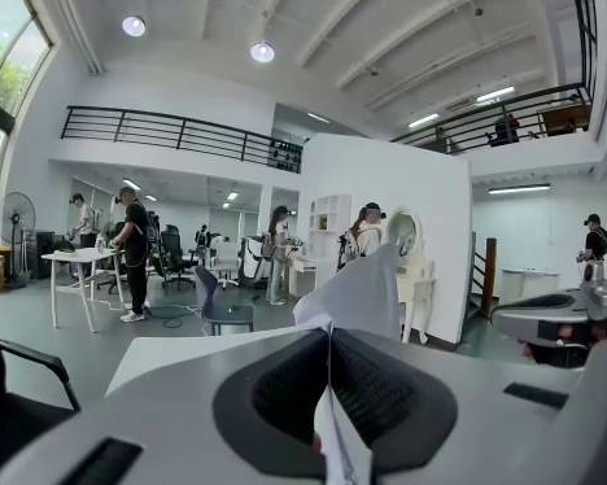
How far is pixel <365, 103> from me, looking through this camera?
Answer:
~6258 millimetres
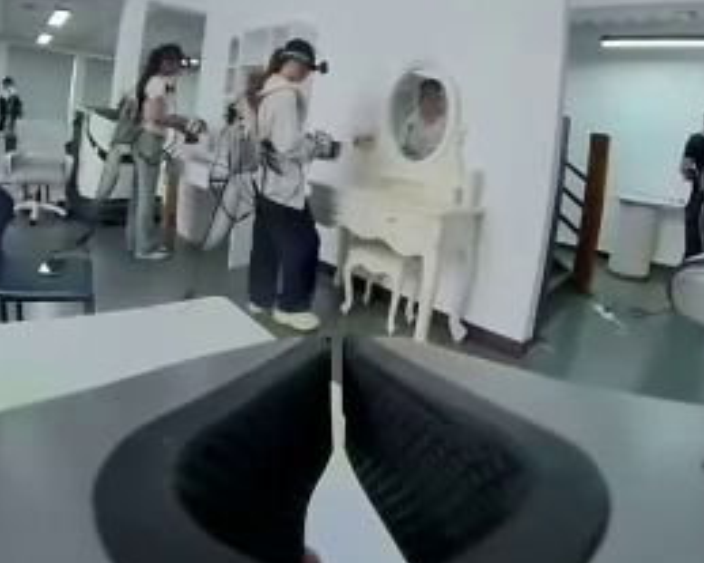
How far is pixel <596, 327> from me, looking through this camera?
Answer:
~2799 millimetres
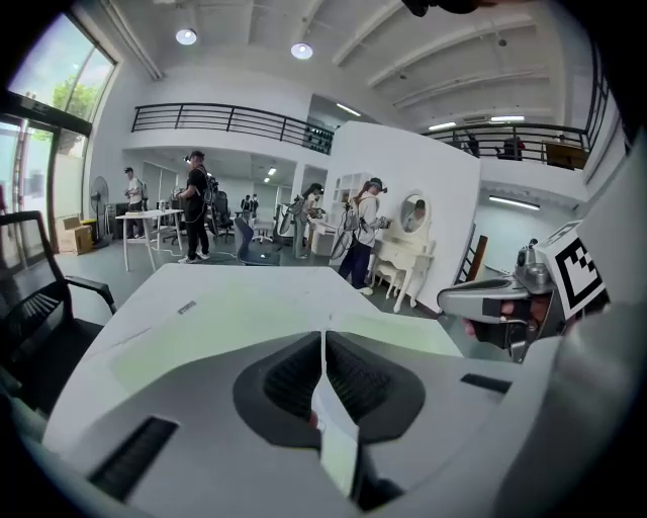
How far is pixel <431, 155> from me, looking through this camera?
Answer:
~1738 millimetres
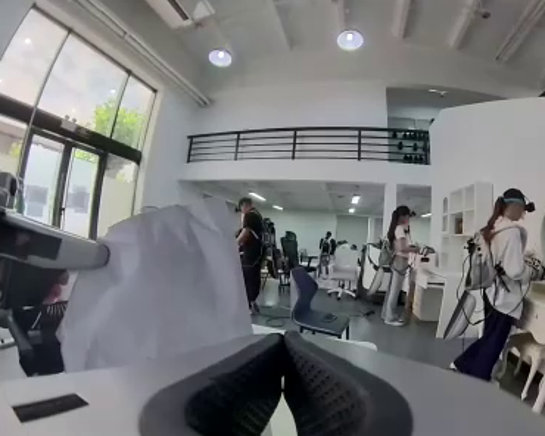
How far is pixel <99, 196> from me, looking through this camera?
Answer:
~4142 millimetres
